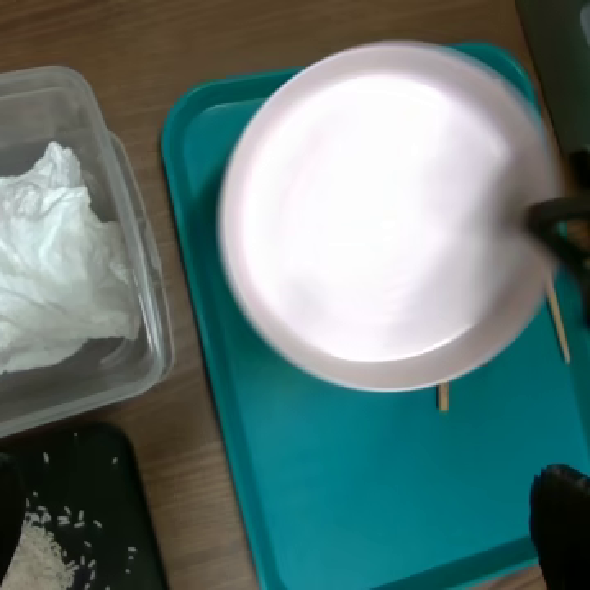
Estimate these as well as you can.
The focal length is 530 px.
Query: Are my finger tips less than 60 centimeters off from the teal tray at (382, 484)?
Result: Yes.
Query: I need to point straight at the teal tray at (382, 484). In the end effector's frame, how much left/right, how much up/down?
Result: Right 7.9 centimeters / down 23.7 centimeters.
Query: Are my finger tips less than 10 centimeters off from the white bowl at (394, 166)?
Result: No.
